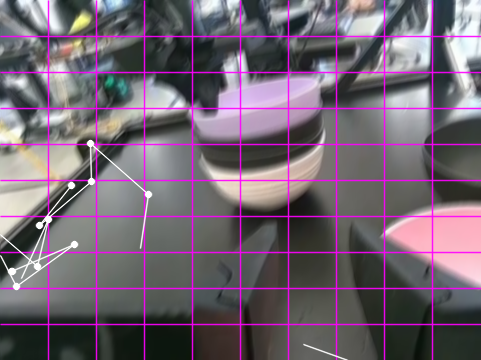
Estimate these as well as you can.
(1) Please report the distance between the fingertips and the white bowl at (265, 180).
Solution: about 0.234 m
